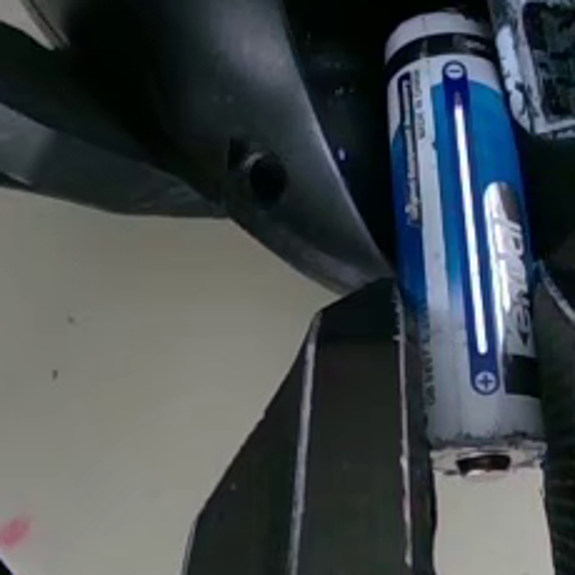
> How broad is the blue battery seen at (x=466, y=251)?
Somewhere near 0.013 m.
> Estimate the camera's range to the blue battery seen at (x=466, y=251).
It's roughly 0.094 m from the lens.
